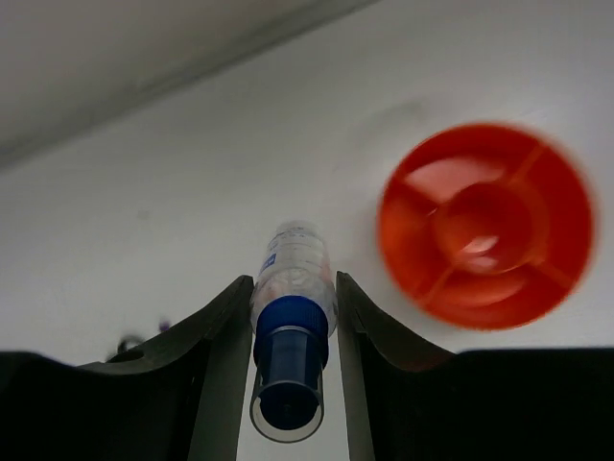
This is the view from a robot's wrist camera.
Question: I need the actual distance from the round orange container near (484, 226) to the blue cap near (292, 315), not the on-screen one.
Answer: 195 millimeters.

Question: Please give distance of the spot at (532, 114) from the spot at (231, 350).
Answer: 367 millimeters.

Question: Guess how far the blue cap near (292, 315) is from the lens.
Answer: 118 millimeters.

